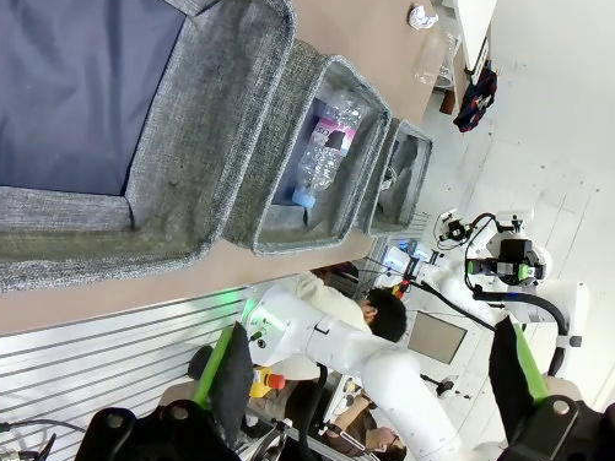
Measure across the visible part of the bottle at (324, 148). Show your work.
Real size ~ 5.1 cm
Edge pixels: (310, 141), (343, 157)
Apparent size = sqrt((343 - 310)**2 + (157 - 141)**2) = 37 px
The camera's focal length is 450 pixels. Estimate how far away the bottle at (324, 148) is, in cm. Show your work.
Distance = focal length * real size / apparent size = 450 * 5.1 / 37 = 62.0 cm
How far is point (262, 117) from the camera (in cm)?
34.3
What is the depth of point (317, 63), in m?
0.403
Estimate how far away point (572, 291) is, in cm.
82.0
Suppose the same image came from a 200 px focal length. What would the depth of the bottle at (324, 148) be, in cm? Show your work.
Distance = focal length * real size / apparent size = 200 * 5.1 / 37 = 27.6 cm
